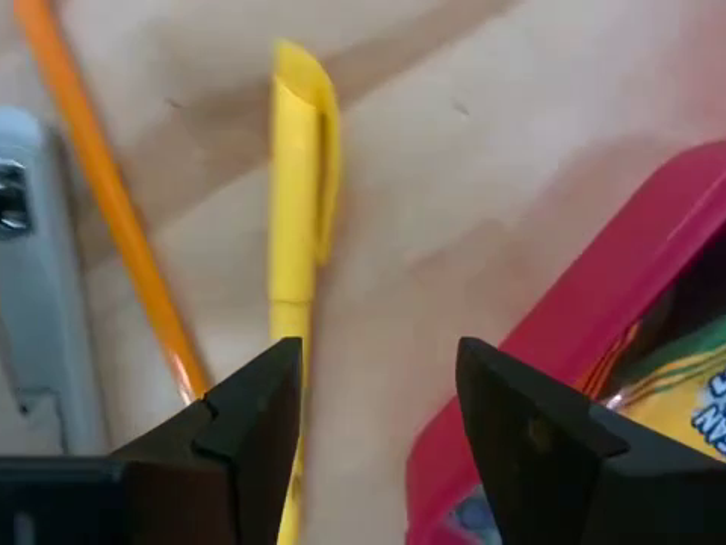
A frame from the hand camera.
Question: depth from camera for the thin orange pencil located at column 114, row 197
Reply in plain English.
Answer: 0.125 m from the camera.

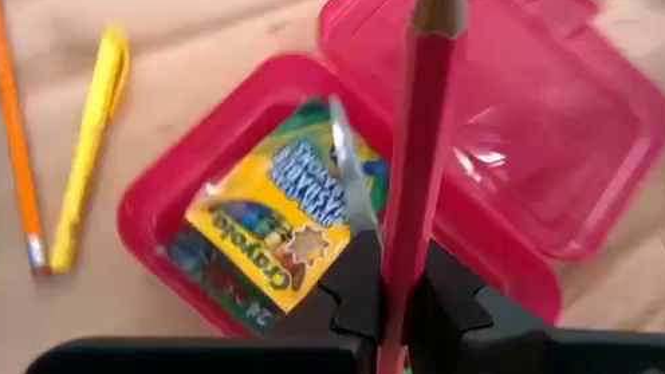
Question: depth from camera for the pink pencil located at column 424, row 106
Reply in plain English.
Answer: 0.061 m from the camera.

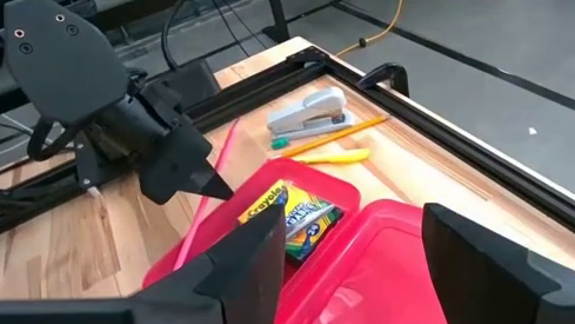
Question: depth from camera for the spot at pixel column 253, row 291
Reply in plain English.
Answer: 0.074 m from the camera.

